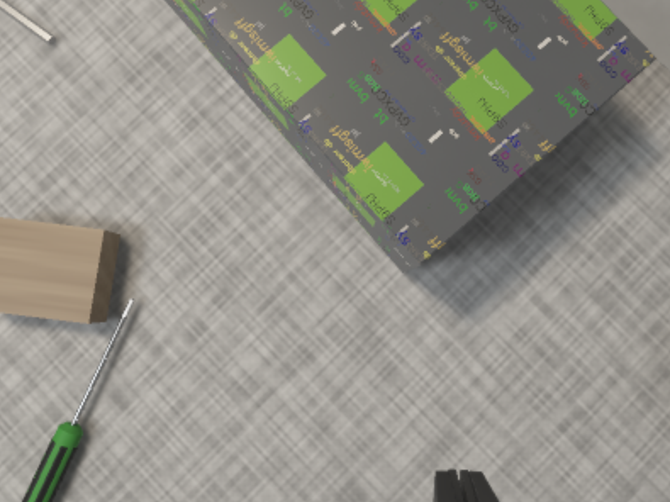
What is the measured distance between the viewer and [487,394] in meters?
0.354

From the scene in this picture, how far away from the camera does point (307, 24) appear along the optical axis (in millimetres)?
281

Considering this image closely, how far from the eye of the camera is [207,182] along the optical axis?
36.5cm

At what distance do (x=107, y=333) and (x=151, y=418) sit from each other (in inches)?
2.03

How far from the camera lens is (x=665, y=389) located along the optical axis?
13.90 inches

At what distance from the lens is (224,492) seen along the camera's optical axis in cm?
35.3

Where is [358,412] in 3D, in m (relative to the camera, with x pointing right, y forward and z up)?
(0.013, 0.354, -0.086)

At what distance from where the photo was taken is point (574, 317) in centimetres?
35.6

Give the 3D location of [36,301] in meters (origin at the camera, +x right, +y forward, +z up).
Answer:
(-0.152, 0.336, -0.025)

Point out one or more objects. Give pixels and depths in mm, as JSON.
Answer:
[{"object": "screwdriver", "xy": [50, 474], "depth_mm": 341}, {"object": "box", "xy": [375, 9], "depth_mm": 281}, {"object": "block", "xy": [48, 270], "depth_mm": 337}]

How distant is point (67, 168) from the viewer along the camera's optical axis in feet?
1.202

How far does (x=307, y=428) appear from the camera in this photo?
13.95 inches
